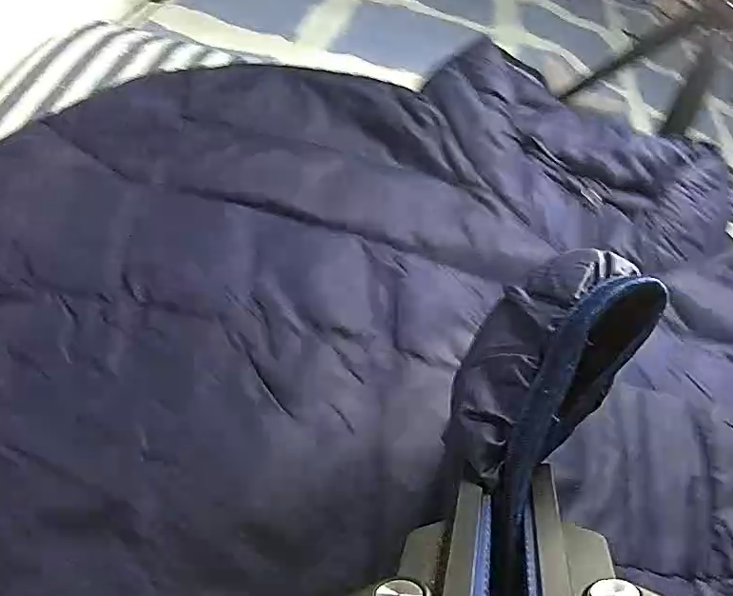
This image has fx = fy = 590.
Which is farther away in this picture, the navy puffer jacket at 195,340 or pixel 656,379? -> pixel 656,379
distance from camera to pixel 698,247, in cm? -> 34.3
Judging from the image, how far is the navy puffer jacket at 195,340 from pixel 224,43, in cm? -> 27.9
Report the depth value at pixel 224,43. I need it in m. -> 0.409
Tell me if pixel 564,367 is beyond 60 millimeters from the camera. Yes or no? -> Yes.
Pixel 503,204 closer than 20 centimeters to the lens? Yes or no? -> No.
